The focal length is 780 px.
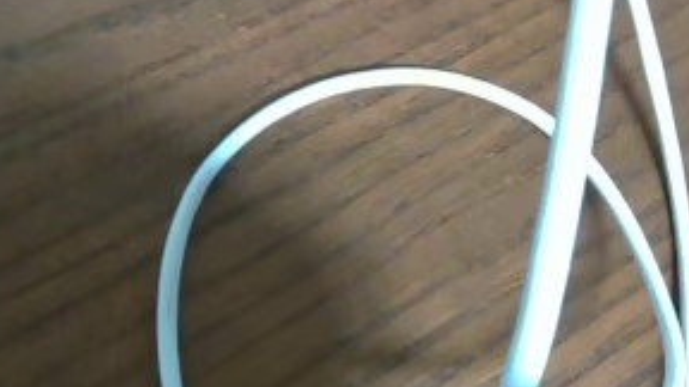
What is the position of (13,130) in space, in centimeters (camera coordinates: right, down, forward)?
(-5.4, -1.0, 12.5)

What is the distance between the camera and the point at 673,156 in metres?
0.155

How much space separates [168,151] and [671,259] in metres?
0.097

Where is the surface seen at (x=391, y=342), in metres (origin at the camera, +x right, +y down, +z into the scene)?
(0.008, 0.026, 0.133)

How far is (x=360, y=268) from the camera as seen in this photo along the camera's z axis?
5.30 inches

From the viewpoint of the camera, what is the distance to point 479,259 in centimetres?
14.1

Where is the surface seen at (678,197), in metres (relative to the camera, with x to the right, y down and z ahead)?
(0.065, 0.001, 0.153)

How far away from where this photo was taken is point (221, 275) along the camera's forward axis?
0.128 m

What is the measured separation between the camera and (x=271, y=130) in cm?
13.7

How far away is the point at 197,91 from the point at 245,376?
49 mm

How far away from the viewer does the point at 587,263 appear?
0.146 metres

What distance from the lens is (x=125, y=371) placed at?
121 millimetres

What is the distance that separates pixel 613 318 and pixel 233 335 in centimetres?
7.0

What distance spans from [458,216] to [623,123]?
0.042 m

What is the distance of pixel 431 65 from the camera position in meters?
0.148

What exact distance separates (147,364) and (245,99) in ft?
0.158

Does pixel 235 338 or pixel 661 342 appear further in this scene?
pixel 661 342

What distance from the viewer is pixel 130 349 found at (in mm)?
122

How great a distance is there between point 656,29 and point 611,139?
28mm
